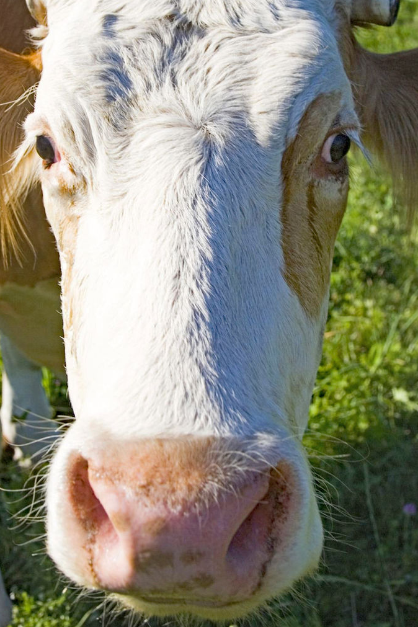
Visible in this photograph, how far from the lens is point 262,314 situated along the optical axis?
1.69 metres

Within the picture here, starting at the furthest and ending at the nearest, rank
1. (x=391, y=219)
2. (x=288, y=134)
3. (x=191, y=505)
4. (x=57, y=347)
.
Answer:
1. (x=391, y=219)
2. (x=57, y=347)
3. (x=288, y=134)
4. (x=191, y=505)

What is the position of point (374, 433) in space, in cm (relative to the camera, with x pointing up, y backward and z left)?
(-50, -377, -70)

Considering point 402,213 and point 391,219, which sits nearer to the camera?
point 402,213

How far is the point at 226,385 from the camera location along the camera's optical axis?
5.09ft

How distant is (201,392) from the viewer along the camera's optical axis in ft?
5.00

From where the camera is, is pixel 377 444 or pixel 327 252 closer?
pixel 327 252

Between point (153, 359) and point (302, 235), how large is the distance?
53 cm

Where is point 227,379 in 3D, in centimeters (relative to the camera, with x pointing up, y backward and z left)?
(-11, -156, -3)

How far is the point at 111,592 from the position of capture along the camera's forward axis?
166cm

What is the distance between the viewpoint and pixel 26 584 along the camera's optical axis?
333cm

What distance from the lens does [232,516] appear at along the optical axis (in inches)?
58.8

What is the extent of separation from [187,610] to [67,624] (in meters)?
1.46

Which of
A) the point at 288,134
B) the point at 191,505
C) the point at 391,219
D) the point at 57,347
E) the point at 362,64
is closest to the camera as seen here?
the point at 191,505

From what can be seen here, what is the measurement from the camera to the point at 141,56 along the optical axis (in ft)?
6.11

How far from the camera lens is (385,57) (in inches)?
97.3

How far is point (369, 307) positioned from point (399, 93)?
6.59 feet

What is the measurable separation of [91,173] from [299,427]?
711 mm

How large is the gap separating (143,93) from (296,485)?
86 centimetres

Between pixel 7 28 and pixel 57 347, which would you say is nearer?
pixel 7 28

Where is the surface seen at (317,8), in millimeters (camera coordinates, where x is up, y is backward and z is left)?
(758, -2098, -271)

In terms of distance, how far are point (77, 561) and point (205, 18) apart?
3.91 ft

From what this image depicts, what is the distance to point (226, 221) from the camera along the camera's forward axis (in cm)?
169
